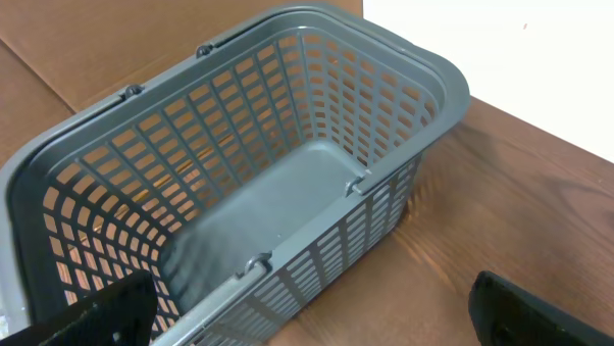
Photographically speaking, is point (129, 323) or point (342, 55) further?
point (342, 55)

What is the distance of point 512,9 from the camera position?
0.514 meters

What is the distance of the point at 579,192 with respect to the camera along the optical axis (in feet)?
1.695

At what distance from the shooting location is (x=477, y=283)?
0.307 ft

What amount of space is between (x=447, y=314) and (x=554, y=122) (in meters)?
0.393

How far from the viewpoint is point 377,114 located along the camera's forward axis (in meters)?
0.449

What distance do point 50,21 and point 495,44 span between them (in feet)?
2.231

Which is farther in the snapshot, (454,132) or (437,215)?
(454,132)

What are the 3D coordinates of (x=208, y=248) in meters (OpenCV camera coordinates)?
(-0.162, 0.124, 0.547)

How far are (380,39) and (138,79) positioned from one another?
40.3 cm

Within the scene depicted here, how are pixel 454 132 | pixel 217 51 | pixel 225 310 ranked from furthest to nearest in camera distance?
pixel 454 132 > pixel 217 51 > pixel 225 310

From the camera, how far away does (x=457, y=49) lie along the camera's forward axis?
63.5 centimetres

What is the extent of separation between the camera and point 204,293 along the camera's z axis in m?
0.504

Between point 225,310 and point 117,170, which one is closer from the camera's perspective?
point 225,310

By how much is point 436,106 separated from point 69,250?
1.377 feet

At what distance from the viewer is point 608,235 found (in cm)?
47.3

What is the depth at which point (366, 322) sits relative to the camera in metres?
0.461

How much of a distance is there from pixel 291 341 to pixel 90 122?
0.374m

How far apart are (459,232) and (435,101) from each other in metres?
0.264

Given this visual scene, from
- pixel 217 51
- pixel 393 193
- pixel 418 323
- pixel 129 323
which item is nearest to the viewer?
pixel 129 323

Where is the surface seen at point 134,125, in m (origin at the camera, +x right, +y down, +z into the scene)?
(-0.204, -0.057, 0.391)

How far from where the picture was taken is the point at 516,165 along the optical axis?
1.845 feet

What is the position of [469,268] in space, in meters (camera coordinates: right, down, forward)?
(0.237, 0.140, 0.479)
